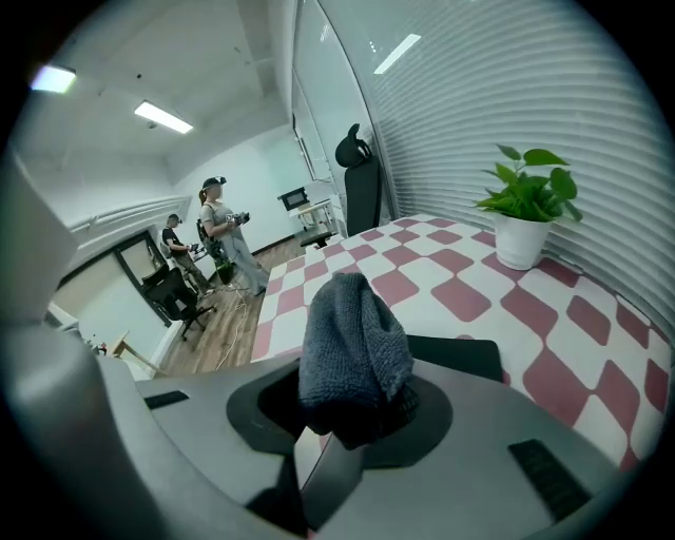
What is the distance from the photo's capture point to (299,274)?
432mm

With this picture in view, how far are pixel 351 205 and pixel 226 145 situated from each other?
3.644 metres

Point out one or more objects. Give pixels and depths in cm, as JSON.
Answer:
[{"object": "cloth", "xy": [353, 339], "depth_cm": 6.7}]

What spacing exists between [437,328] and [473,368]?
0.232 feet

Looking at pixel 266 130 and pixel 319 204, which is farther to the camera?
pixel 266 130

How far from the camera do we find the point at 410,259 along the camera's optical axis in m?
0.331

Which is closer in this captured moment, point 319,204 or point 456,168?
point 456,168

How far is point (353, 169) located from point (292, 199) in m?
1.462

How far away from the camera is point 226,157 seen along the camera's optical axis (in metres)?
2.531

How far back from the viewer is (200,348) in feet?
4.517

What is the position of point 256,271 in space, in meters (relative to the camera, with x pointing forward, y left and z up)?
(1.860, 1.039, -0.020)

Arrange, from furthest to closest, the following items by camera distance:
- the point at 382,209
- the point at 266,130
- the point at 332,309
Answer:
the point at 266,130 → the point at 382,209 → the point at 332,309

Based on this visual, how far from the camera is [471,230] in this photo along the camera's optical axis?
350mm

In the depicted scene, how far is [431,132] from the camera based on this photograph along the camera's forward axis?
0.368 meters

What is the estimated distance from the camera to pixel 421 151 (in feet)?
1.488

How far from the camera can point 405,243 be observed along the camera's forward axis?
15.83 inches

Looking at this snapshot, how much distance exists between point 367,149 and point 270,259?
2.772 meters

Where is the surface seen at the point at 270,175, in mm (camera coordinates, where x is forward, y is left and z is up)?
(2953, 1479, 2022)
